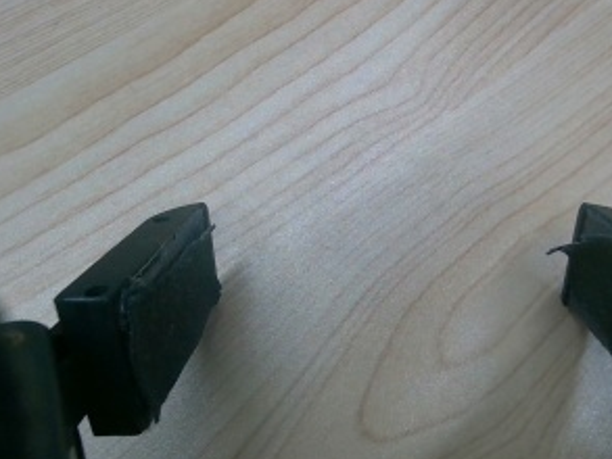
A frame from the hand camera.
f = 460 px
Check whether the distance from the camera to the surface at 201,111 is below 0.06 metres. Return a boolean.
false

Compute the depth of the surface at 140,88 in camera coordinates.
0.136 metres

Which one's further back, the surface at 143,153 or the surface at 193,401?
the surface at 143,153

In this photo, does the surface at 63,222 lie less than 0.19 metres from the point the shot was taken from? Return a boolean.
true

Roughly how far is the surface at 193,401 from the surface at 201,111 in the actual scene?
0.077 metres

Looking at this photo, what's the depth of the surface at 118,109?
0.133 metres

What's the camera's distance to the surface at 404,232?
0.109 metres

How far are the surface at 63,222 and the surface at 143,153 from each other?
0.026 metres

